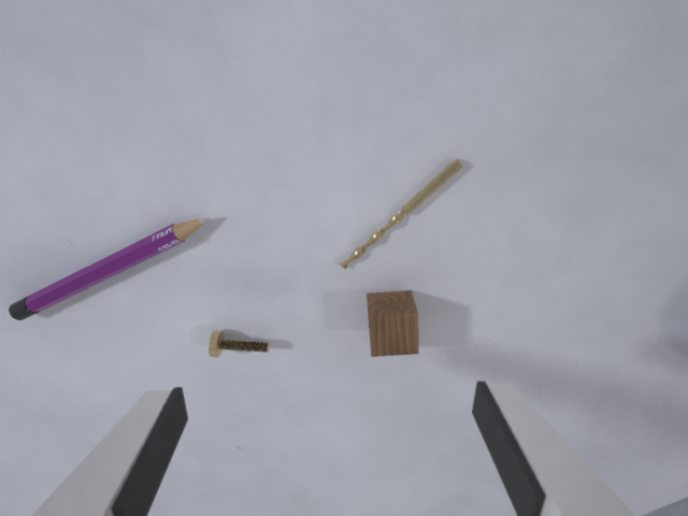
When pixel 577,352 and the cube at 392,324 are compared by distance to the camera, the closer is the cube at 392,324.
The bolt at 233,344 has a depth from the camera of 18.2 cm.
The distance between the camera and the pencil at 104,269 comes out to 16.7 cm.
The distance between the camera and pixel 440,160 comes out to 15.5 cm.
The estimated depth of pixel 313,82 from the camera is 14.4 cm.
